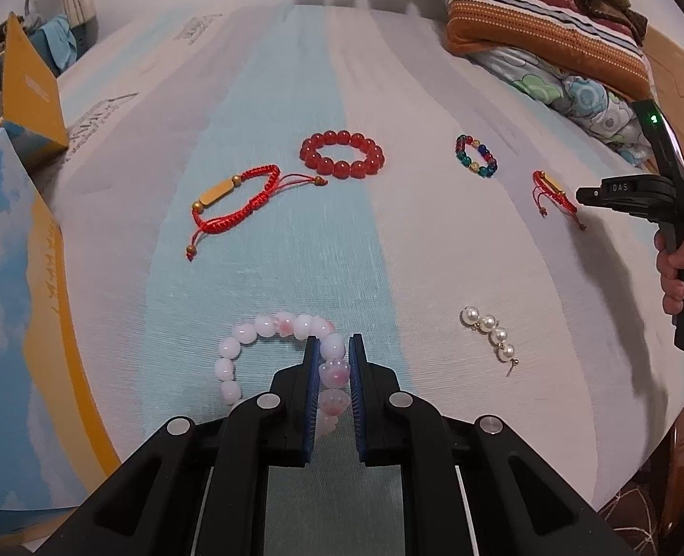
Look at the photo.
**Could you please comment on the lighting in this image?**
The lighting is soft and rather dim, with a visible shadow on the right side of the sheet.

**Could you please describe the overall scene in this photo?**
Several bracelets and a short piece of pearl-like beads are spread out on a bed covered with a striped sheet in pale blue, cream and greyish purple. A black two-jawed gripper reaches in from the bottom over a pale pink and white beaded bracelet, and a hand holds another black device at the right edge. Folded bedding or pillows lie at the top right, and a blue and yellow box-like object stands on the left.

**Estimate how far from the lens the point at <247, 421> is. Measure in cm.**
Approximately 6.6 cm

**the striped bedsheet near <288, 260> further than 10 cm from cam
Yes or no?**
Yes

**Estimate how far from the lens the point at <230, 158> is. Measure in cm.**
Approximately 22.2 cm

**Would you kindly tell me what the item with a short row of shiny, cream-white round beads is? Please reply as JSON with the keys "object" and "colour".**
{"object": "short strand of pearl-like beads", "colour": "cream-white"}

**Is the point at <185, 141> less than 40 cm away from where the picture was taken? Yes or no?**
Yes

